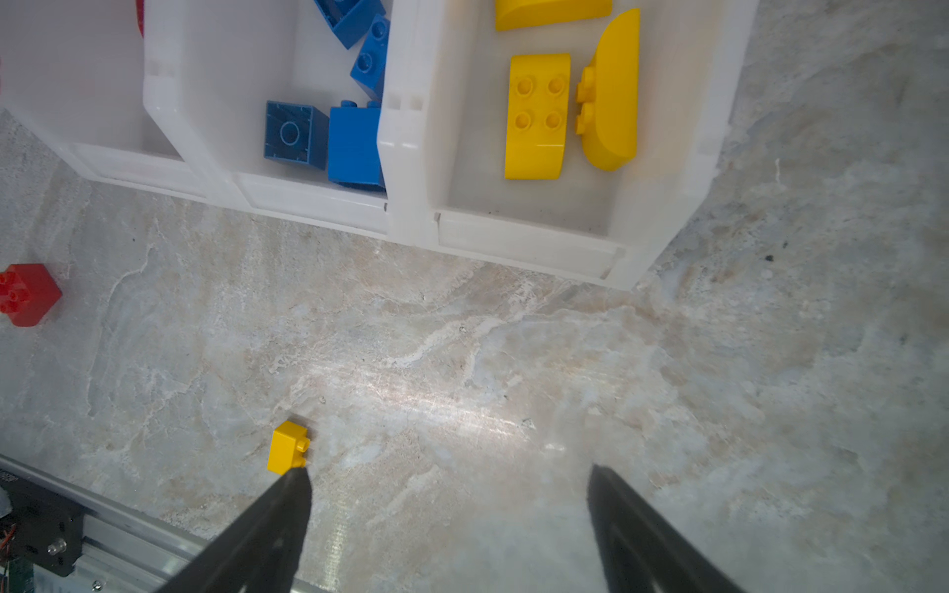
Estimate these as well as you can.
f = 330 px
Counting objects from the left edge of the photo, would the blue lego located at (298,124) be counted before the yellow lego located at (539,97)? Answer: yes
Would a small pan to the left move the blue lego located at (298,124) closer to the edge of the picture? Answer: no
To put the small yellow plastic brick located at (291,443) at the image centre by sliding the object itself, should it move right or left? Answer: right
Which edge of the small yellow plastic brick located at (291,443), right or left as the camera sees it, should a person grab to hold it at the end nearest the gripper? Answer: right
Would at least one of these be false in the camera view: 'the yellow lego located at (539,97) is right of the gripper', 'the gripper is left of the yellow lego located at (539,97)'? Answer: no
